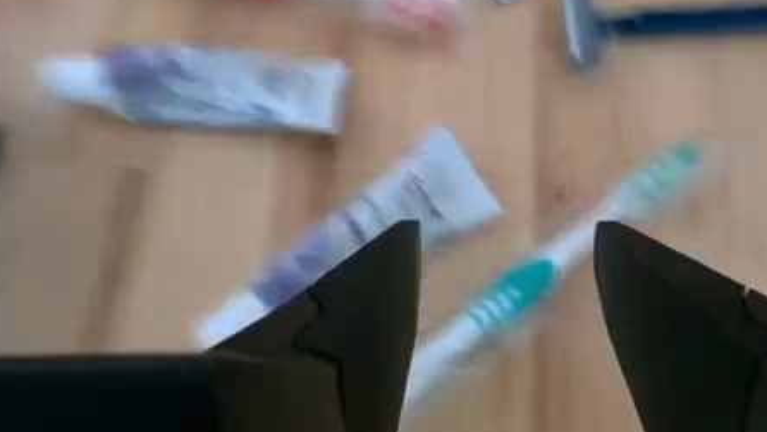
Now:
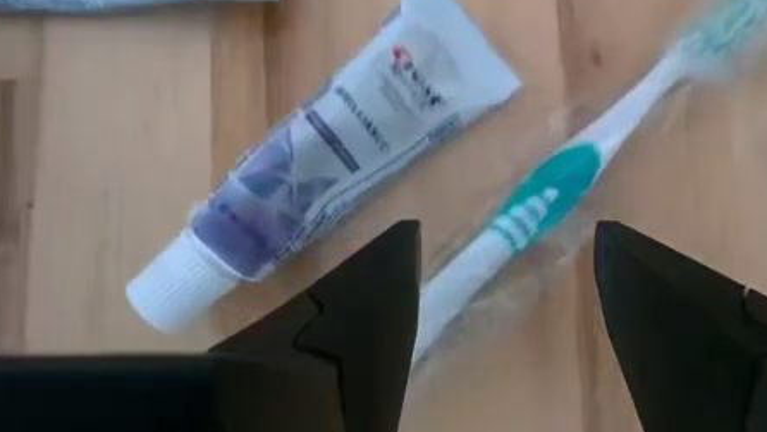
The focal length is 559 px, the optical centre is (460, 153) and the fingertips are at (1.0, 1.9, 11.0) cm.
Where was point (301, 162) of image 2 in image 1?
[335, 249]
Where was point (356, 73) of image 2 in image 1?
[381, 189]
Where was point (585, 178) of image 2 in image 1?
[543, 283]
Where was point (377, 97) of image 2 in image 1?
[394, 208]
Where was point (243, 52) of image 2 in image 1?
[302, 167]
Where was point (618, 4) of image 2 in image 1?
[579, 158]
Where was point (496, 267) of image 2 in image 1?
[469, 343]
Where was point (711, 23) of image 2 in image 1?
[648, 178]
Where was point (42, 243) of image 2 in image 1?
[140, 295]
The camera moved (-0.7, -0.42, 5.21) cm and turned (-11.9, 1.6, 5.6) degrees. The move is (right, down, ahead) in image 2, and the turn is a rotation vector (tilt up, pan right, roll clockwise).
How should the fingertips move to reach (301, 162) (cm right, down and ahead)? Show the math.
Same point in image 1: (335, 249)
Lens distortion: small
With the camera's turn undone = (335, 249) rotated by (11.9, -1.6, -5.6) degrees = (325, 145)
Shift in x = 325 - 301 = 24 px
Pixels from centre = 325 - 460 = -135 px
Depth = (focal length · move right - pixels from centre · move ahead) / shift = (559 · (-0.7) - (-135) · 5.21) / 24 = (-391.3 - (-703.35)) / 24 = 312.05 / 24 = 13.0 cm
Right of the camera = (x - centre x) · depth / focal length = (301 - 460) · 13.0 / 559 = -3.7 cm
Down from the camera = (y - centre y) · depth / focal length = (162 - 153) · 13.0 / 559 = 0.2 cm
From the fingertips = (right, down, depth) - fingertips = (-3.7, 0.2, 13.0) - (1.0, 1.9, 11.0) = (-4.7, -1.7, 2.0) cm
Between the fingers? no
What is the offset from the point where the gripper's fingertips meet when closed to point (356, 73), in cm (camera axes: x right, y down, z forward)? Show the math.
Same point in image 1: (381, 189)
Lens distortion: small
With the camera's turn undone = (381, 189) rotated by (11.9, -1.6, -5.6) degrees = (363, 81)
Shift in y = 81 - 73 = 8 px, too small to triangulate
Depth by eye ≈ 13.3 cm
Right of the camera = (x - centre x) · depth / focal length = (356 - 460) · 13.3 / 559 = -2.5 cm
Down from the camera = (y - centre y) · depth / focal length = (73 - 153) · 13.3 / 559 = -1.9 cm
From the fingertips = (right, down, depth) - fingertips = (-2.5, -1.9, 13.3) - (1.0, 1.9, 11.0) = (-3.5, -3.8, 2.3) cm
Between the fingers? no
